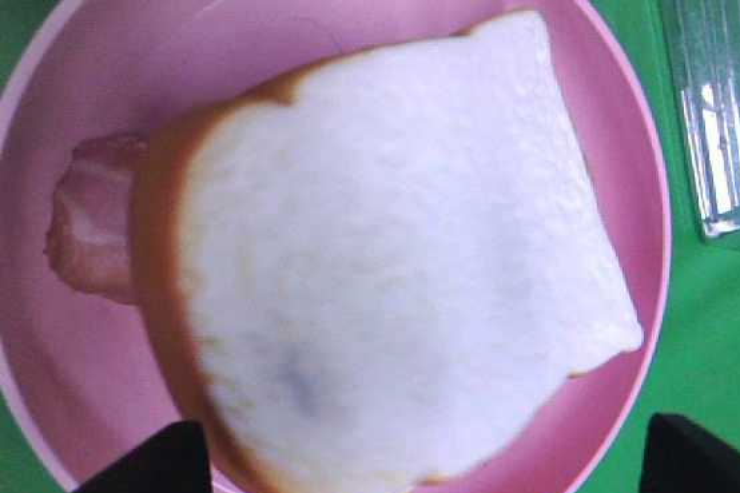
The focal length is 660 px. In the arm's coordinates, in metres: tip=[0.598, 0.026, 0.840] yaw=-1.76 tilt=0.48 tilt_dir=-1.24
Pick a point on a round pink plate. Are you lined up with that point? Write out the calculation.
Round pink plate: at (116, 66)
Going straight down, the gripper lands at: (287, 350)
Offset right in the picture ≈ -0.046 m
Offset up in the picture ≈ 0.081 m
Picture right, in the arm's axes = (cos(yaw), sin(yaw)) = (cos(-1.76), sin(-1.76)) = (-0.188, -0.982)
Picture up, in the arm's axes = (-sin(yaw), cos(yaw)) = (0.982, -0.188)
Move = offset right × picture right + offset up × picture up = -0.046 × (-0.188, -0.982) + 0.081 × (0.982, -0.188) = (0.088, 0.030) m
Goal = tip + move = (0.598, 0.026) + (0.088, 0.030) = (0.686, 0.056) m
Distance to move = √(0.088² + 0.030²) = 0.093 m
Lined up (within 0.02 m)? 0.093 ≥ 0.02, so no
